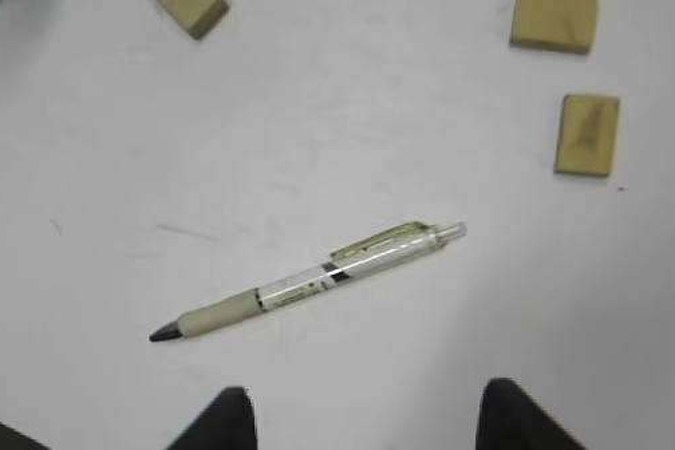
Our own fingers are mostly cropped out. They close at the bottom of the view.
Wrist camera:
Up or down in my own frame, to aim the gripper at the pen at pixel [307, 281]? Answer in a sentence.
In the gripper frame, pointing straight at the pen at pixel [307, 281] requires the gripper to move down.
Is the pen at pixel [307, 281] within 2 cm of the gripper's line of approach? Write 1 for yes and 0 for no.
0
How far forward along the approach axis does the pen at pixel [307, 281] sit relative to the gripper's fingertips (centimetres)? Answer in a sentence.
In the pointing direction, the distance still to close between the jaws and the pen at pixel [307, 281] is 15.8 cm.
